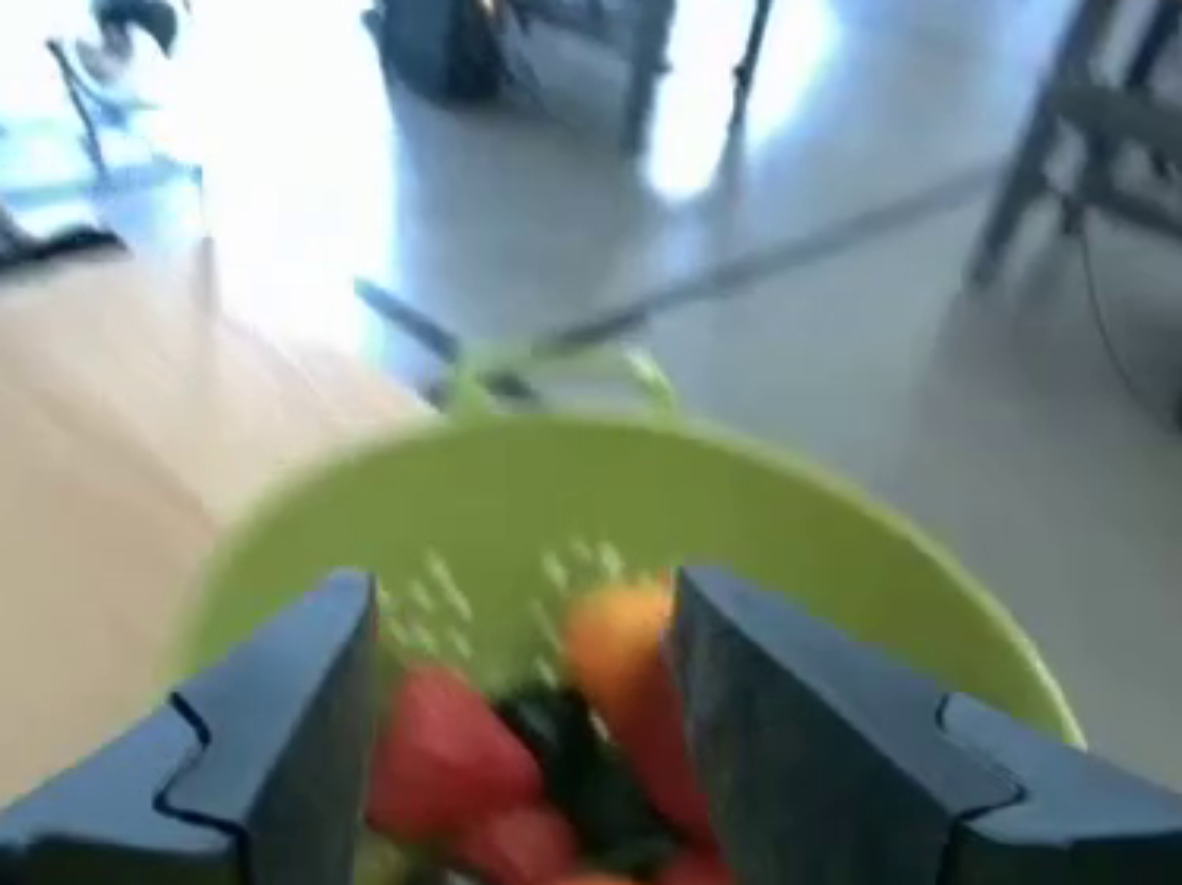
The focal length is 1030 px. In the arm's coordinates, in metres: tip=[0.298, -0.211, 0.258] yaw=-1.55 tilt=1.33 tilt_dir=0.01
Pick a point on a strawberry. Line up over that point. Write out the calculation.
Strawberry: pixel (450, 763)
Where the gripper would land: below the image
Error right in the image ≈ -0.006 m
Error up in the image ≈ 0.045 m
Image right, in the arm's axes = (cos(yaw), sin(yaw)) = (cos(-1.55), sin(-1.55)) = (0.021, -1.000)
Image up, in the arm's axes = (-sin(yaw), cos(yaw)) = (1.000, 0.021)
Move = error right × image right + error up × image up = -0.006 × (0.021, -1.000) + 0.045 × (1.000, 0.021) = (0.045, 0.007) m
New position = tip + move = (0.298, -0.211) + (0.045, 0.007) = (0.343, -0.204) m
Length of the move = √(0.045² + 0.007²) = 0.046 m
Lined up before moving (within 0.02 m)? 0.046 ≥ 0.02, so no
